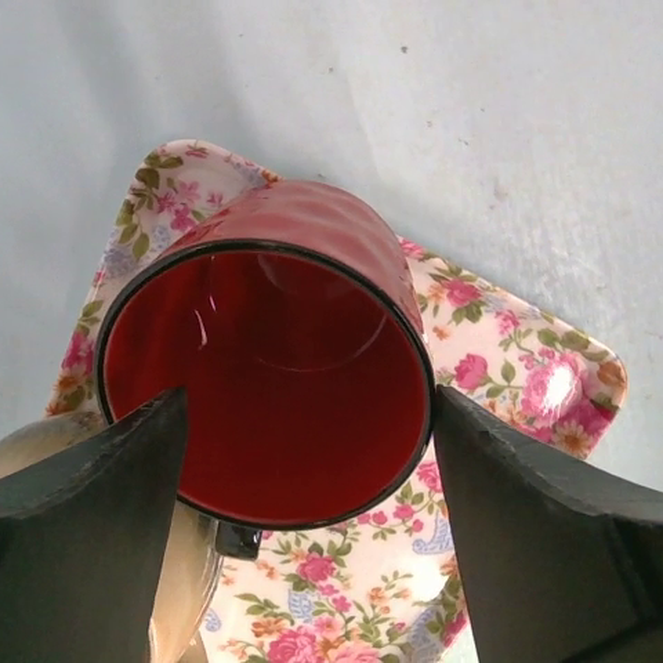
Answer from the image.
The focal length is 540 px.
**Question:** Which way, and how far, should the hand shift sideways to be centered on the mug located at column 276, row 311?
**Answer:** left: 1.4 cm

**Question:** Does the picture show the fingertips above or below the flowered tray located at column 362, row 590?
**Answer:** above

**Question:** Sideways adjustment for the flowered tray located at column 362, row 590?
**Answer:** right: 2.4 cm

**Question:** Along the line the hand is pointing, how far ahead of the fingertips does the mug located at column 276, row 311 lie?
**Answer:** around 6.4 cm

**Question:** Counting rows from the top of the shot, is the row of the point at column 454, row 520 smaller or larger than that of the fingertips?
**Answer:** larger

